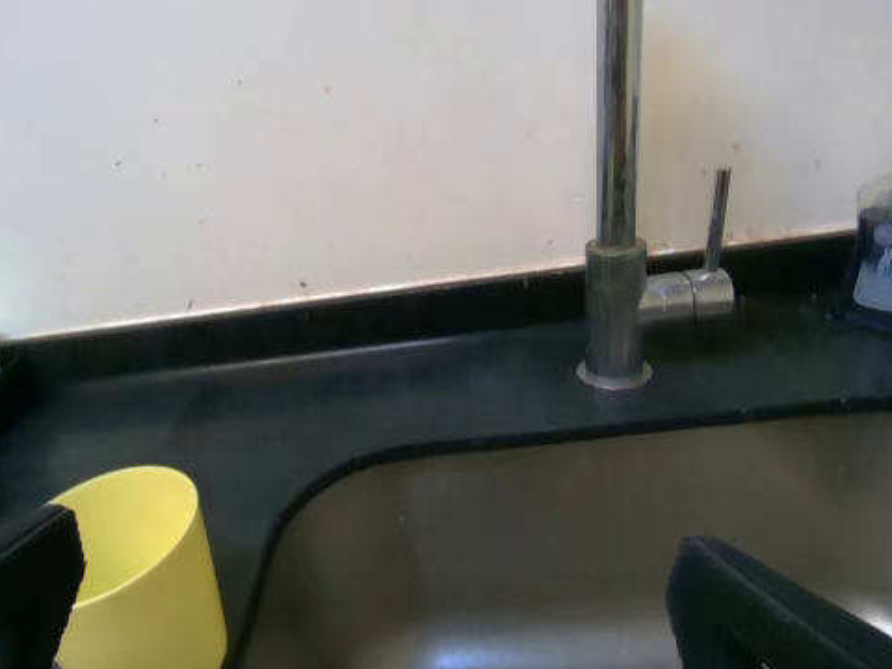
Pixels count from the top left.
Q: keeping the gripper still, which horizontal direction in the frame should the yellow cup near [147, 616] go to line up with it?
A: right
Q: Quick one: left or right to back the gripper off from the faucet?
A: left
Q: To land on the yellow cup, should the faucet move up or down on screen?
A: down
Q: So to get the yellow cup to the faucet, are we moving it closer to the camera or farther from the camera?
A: farther
